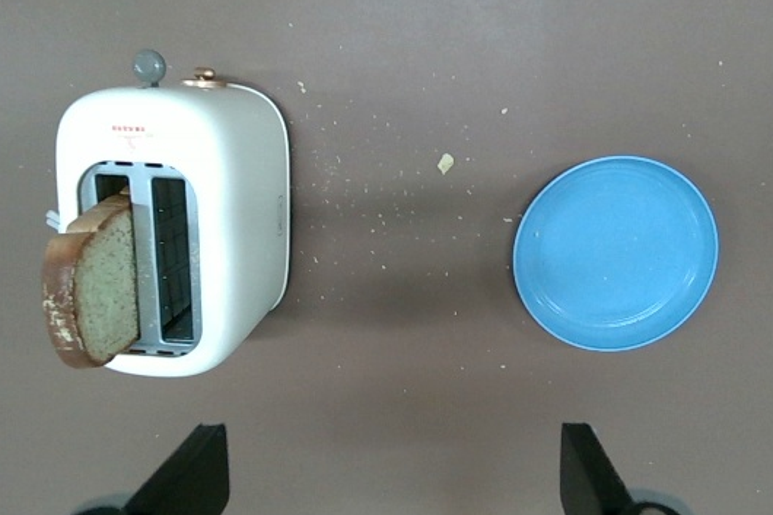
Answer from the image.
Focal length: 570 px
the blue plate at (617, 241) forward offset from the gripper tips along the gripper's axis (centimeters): 40
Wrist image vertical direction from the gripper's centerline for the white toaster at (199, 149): up
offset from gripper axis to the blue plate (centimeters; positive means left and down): [-19, -1]
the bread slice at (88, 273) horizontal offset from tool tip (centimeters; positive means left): +21
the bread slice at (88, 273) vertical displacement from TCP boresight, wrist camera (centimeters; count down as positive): -1
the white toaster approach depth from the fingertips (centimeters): 24
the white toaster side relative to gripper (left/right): left
